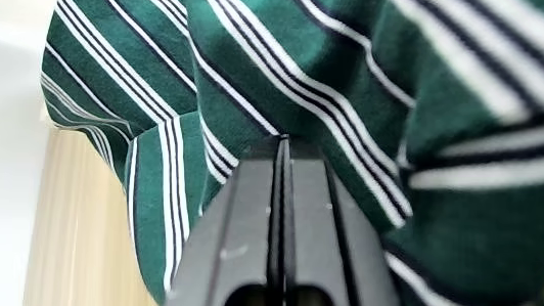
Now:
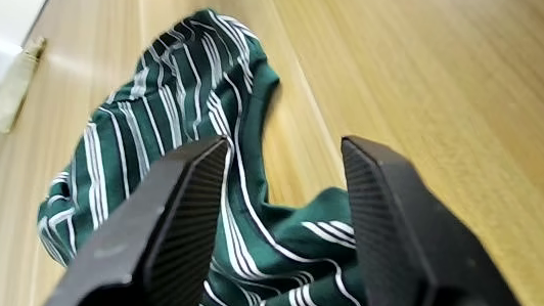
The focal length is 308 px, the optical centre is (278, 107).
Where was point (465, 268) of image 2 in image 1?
on the gripper
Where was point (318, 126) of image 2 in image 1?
hidden
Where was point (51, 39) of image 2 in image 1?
hidden
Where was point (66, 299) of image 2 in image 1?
on the gripper
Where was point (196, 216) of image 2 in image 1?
on the gripper
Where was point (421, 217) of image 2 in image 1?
on the gripper
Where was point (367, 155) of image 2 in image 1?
on the gripper
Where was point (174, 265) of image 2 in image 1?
on the gripper
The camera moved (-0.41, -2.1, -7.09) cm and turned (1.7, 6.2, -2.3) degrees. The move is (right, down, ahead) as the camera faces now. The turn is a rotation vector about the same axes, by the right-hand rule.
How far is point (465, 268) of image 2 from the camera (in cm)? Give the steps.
In image 1: it moves with the camera, so can't triangulate
Depth: about 5.1 cm
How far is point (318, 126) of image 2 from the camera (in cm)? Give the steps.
In image 1: hidden, so can't triangulate
Depth: about 19.3 cm
